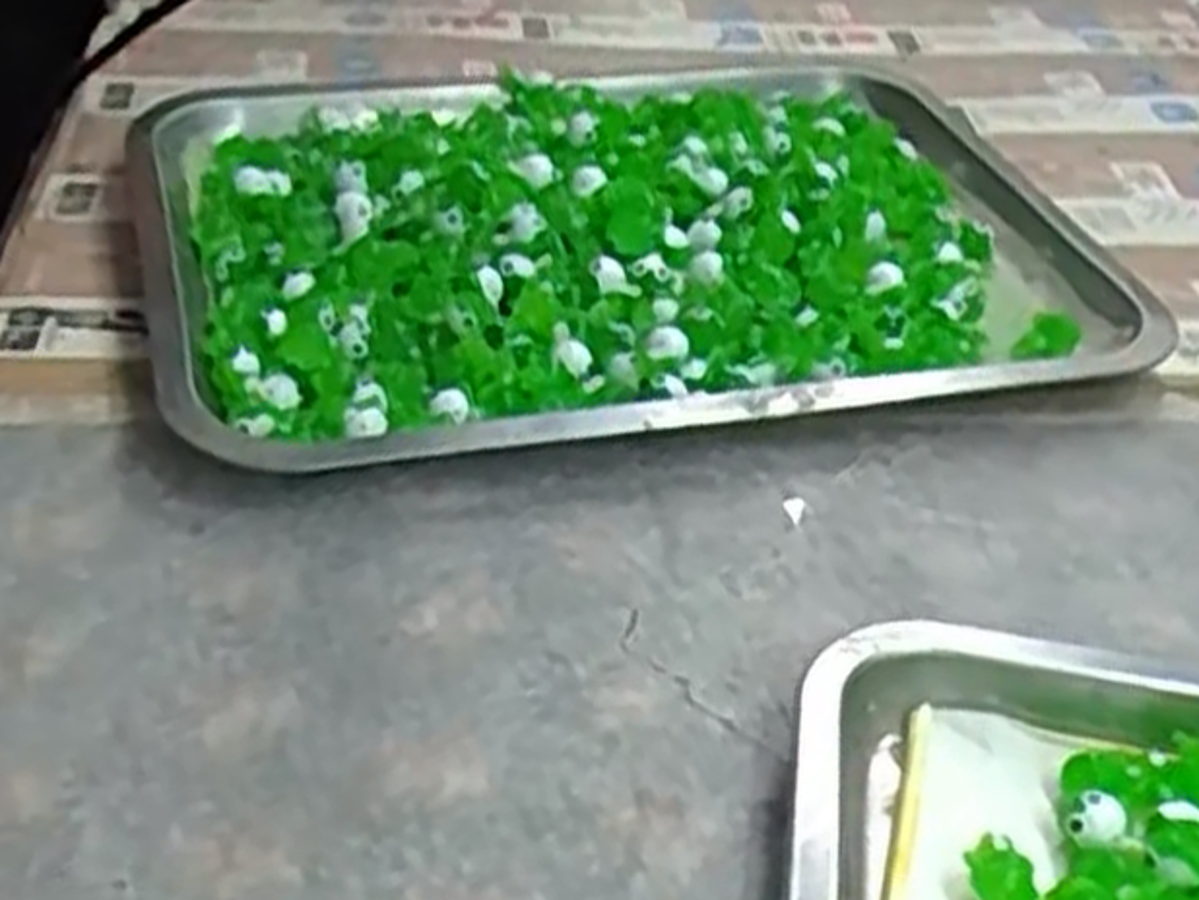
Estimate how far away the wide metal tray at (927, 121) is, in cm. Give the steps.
Opposite edges: (151, 343), (1160, 297)
Actual size ≈ 39.1 cm
Apparent size = √((1160 - 151)² + (343 - 297)²) = 1010 px
Focal length ≈ 1540 px
Depth = focal length · actual size / apparent size = 1540 · 39.1 / 1010 = 59.6 cm
